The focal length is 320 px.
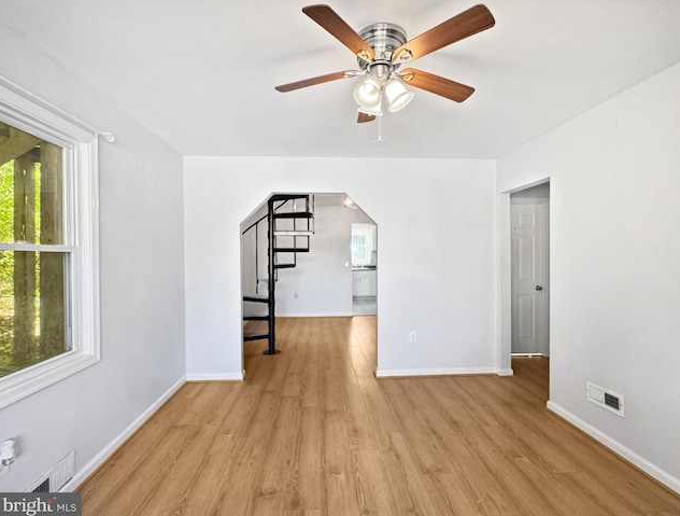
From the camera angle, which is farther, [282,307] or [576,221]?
[282,307]

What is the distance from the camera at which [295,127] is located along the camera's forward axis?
261 cm

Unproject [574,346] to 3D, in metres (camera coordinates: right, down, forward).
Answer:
(1.84, 0.70, 2.50)

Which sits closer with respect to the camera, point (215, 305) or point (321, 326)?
point (215, 305)

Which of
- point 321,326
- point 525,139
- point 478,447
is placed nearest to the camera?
point 478,447

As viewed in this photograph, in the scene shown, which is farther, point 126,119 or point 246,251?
point 246,251

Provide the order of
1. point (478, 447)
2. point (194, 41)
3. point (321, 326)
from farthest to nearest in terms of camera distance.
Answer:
point (321, 326)
point (478, 447)
point (194, 41)

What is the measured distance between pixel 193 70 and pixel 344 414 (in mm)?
2679

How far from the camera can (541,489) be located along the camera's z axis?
1803 mm

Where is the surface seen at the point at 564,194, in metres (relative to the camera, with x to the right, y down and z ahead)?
(1.82, -0.52, 2.59)

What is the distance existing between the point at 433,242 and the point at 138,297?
2872 millimetres

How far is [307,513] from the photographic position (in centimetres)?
164

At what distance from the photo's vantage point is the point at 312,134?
276 centimetres

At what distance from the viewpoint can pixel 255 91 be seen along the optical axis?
203cm

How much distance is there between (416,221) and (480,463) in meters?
2.30

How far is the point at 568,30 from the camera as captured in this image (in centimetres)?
148

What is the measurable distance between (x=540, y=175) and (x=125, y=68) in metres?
3.21

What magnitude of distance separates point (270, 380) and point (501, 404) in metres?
2.28

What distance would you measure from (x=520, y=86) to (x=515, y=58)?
1.19 ft

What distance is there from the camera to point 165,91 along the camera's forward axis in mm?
2033

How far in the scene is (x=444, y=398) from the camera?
2990 millimetres

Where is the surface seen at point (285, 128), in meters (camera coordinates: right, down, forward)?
(-0.45, -1.07, 2.64)

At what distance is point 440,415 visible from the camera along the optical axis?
8.75 feet
